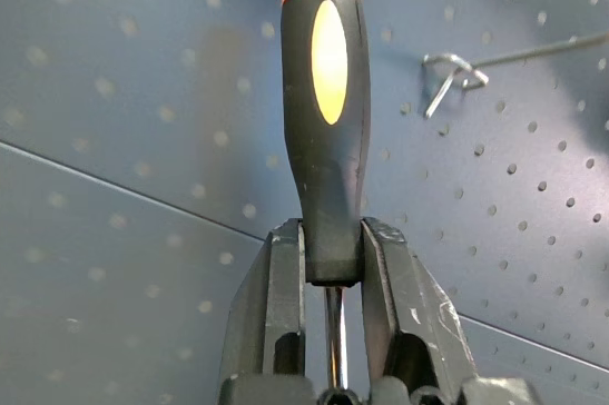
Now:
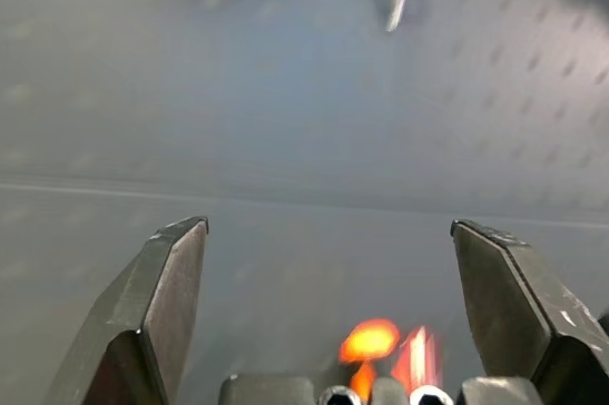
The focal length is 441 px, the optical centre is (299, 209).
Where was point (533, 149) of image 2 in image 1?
[520, 265]
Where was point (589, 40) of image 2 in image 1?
[596, 182]
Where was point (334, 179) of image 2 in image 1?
hidden
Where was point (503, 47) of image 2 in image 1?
[522, 163]
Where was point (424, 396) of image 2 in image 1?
on the gripper
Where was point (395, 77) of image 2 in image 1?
[418, 159]
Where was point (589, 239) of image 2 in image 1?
[543, 364]
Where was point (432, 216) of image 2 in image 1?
hidden
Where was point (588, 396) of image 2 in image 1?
on the gripper
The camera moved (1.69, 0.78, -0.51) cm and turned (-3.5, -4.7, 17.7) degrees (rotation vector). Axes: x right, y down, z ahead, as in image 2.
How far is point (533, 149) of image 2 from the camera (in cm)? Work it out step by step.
In image 1: (520, 265)
Lens distortion: small
With the camera's turn undone = (520, 265) rotated by (3.5, 4.7, -17.7) degrees = (569, 162)
Shift in x = 569 - 533 = 36 px
Pixels from centre = 569 - 299 = 270 px
Depth = (focal length * move right - pixels from centre * move ahead) / shift = (441 * 1.69 - 270 * (-0.51)) / 36 = (745.29 - (-137.7)) / 36 = 882.99 / 36 = 24.5 cm
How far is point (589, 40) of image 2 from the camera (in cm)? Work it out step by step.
In image 1: (596, 182)
Lens distortion: small
With the camera's turn undone = (596, 182) rotated by (3.5, 4.7, -17.7) degrees = (627, 51)
Shift in x = 627 - 589 = 38 px
Pixels from centre = 627 - 299 = 328 px
Depth = (focal length * move right - pixels from centre * move ahead) / shift = (441 * 1.69 - 328 * (-0.51)) / 38 = (745.29 - (-167.28)) / 38 = 912.57 / 38 = 24.0 cm
